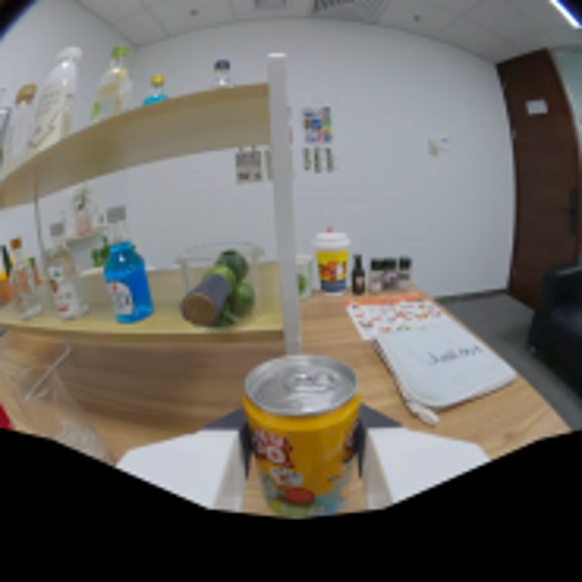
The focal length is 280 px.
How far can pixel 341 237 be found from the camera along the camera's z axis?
0.620 metres

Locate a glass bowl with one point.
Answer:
[221,287]

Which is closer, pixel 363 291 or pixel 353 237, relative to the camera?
pixel 363 291

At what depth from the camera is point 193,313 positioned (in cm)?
13.6

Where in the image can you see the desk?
(464, 426)

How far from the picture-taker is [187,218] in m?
1.894

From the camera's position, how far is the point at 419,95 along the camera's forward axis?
161.2cm

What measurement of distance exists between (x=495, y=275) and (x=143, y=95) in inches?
141.42

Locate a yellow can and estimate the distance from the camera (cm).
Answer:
[303, 451], 8.9 cm

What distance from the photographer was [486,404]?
26.8cm

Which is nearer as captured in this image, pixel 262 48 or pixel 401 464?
pixel 401 464

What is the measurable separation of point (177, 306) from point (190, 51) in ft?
7.661

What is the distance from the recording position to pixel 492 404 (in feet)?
0.867

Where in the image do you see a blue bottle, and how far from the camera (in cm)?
(127, 284), 19.7 cm

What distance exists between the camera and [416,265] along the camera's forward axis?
2.105 metres

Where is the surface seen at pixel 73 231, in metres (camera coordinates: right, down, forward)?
(-1.246, -0.314, 1.173)

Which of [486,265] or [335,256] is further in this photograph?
[486,265]

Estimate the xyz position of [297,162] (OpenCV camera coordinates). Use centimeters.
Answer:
(4.2, -91.1, 179.7)

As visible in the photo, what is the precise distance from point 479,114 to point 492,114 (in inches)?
7.92

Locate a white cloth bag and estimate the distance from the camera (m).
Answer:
(438, 360), 0.352 m

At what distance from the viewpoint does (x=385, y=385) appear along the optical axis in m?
0.350

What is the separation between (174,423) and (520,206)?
2.998 m
